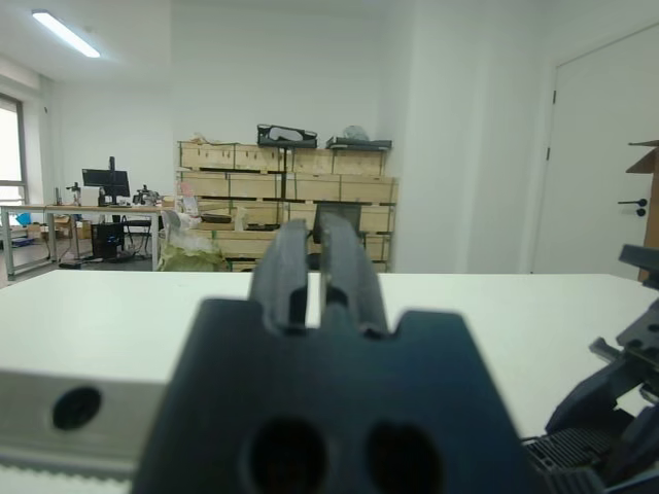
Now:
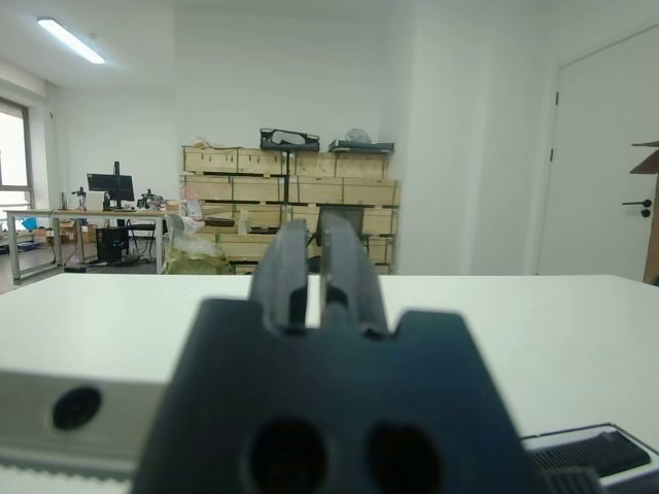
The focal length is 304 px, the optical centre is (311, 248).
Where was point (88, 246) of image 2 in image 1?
[82, 242]
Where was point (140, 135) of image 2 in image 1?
[136, 130]
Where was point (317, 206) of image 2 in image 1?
[314, 203]
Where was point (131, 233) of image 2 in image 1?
[126, 229]
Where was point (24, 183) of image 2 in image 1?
[18, 178]
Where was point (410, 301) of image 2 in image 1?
[408, 300]
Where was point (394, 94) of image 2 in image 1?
[393, 91]
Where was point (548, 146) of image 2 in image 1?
[544, 145]
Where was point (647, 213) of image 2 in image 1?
[642, 212]
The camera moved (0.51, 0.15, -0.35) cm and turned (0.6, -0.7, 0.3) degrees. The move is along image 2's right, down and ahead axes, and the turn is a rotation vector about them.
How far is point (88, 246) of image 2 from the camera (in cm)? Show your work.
Match in image 1: (82, 242)
Lens distortion: small
Without the rotation = (82, 242) rotated by (-0.6, 0.7, -0.3) degrees = (88, 246)
Disparity in x = 88 - 88 = 0 px, too small to triangulate
Depth ~ 422.1 cm
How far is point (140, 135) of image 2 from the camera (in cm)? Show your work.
Match in image 1: (136, 130)
Lens distortion: small
Without the rotation = (136, 130) rotated by (-0.6, 0.7, -0.3) degrees = (141, 135)
Disparity in x = 141 - 140 = 1 px, too small to triangulate
Depth ~ 426.7 cm
